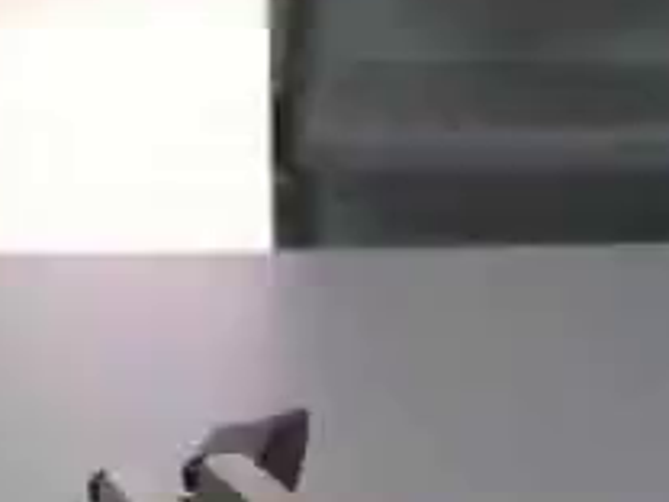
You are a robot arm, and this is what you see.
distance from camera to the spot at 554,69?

4.9 feet

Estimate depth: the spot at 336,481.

1.3 feet

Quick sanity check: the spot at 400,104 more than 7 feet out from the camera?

no

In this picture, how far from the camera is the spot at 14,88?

5.8 feet

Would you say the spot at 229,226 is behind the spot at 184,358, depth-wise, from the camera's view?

yes

